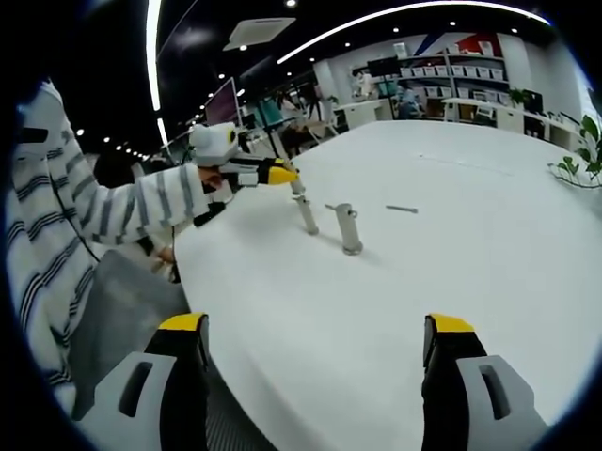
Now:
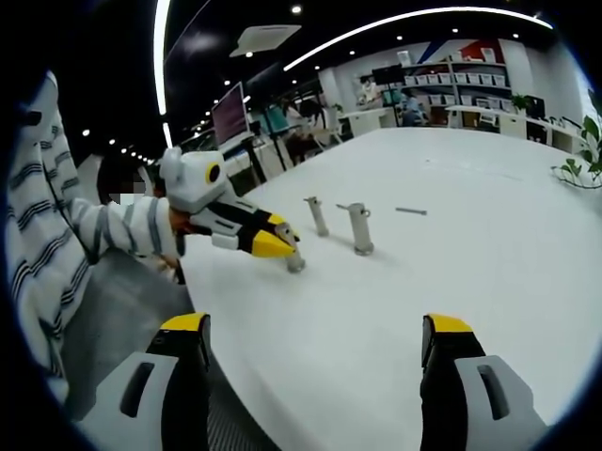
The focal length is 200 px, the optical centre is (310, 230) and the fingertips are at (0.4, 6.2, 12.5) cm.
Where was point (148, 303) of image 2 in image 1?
[145, 302]
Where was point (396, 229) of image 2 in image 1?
[387, 227]
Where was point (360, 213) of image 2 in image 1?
[348, 214]
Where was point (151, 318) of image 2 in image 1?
[149, 318]
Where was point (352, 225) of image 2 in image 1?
[339, 225]
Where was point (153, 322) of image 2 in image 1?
[151, 322]
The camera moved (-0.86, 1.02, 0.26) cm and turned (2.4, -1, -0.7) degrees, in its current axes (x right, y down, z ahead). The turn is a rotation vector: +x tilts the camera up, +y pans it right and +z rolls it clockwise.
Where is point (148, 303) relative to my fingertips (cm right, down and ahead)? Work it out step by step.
Same point in image 1: (145, 302)
Lens distortion: too large to triangulate
Estimated depth ≈ 20.6 cm
Right of the camera ≈ -23.7 cm
Down from the camera ≈ 10.6 cm
From the fingertips = (right, down, depth) - fingertips = (-23.7, 10.6, 20.6) - (0.4, 6.2, 12.5) = (-24.1, 4.4, 8.1) cm
Between the fingers? no
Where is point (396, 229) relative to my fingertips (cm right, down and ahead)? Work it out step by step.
Same point in image 1: (387, 227)
Lens distortion: small
With the camera's turn undone = (387, 227) rotated by (-2.4, 1, 0.7) degrees = (391, 236)
Shift in y = 236 - 229 = 7 px, too small to triangulate
Estimated depth ≈ 26.7 cm
Right of the camera ≈ 12.3 cm
Down from the camera ≈ -0.2 cm
From the fingertips = (right, down, depth) - fingertips = (12.3, -0.2, 26.7) - (0.4, 6.2, 12.5) = (11.9, -6.4, 14.2) cm
Between the fingers? no
